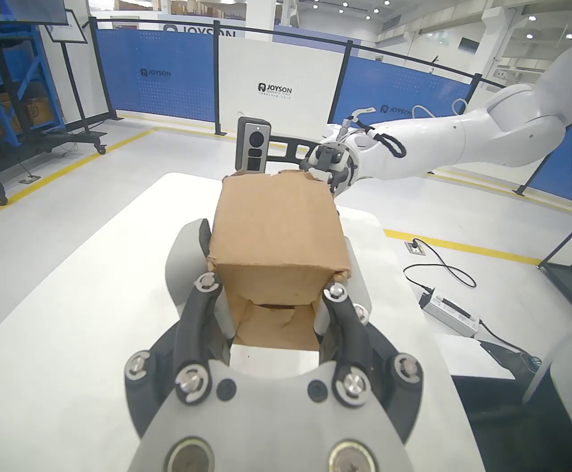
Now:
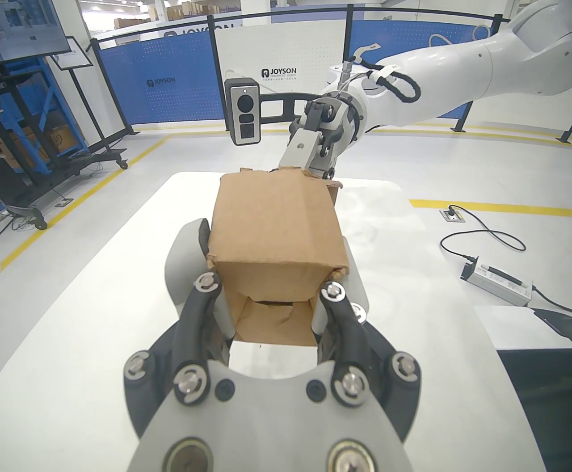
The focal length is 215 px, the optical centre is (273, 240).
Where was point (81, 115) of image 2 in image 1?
[64, 90]
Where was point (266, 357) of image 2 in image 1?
[254, 367]
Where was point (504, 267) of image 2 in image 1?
[456, 300]
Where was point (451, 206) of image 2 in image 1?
[415, 239]
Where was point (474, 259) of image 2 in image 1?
[431, 290]
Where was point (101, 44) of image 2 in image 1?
[99, 23]
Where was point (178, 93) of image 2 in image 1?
[171, 88]
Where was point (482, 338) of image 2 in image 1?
[439, 362]
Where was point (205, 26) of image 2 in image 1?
[208, 28]
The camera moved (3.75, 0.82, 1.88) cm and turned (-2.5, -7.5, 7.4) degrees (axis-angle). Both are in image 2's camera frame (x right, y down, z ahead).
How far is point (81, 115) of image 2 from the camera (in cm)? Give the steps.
In image 1: (64, 90)
Lens distortion: too large to triangulate
Depth ≈ 225.7 cm
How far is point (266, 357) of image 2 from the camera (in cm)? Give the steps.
In image 1: (254, 367)
Lens distortion: small
With the camera's turn undone = (254, 367) rotated by (2.5, 7.5, -7.4) degrees = (298, 354)
Shift in x = 298 − 266 = 32 px
Pixels from centre = 298 − 273 = 25 px
Depth = (focal length × move right − pixels from centre × move ahead) ÷ shift = (215 × 3.75 − 25 × 1.88) ÷ 32 = (806.25 − 47) ÷ 32 = 759.25 ÷ 32 = 23.7 cm
